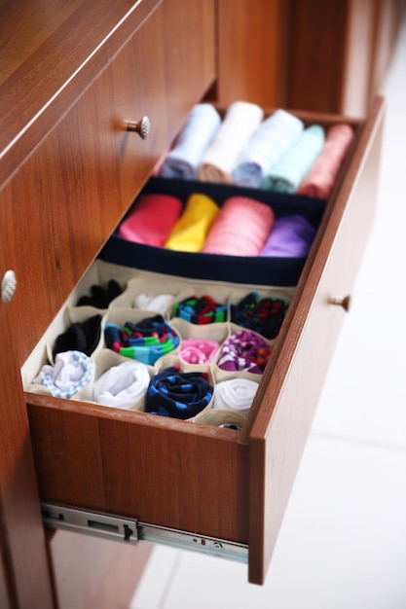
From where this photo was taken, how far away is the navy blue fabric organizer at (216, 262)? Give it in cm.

188.4 centimeters.

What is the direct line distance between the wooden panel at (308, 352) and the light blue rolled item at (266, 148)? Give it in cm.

51.0 centimeters.

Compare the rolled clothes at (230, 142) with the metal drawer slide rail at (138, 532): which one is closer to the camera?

The metal drawer slide rail.

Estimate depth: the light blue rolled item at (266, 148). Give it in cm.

210.2 centimeters.

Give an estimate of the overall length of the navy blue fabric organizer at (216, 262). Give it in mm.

304 millimeters.

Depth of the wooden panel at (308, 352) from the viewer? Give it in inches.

66.6 inches.

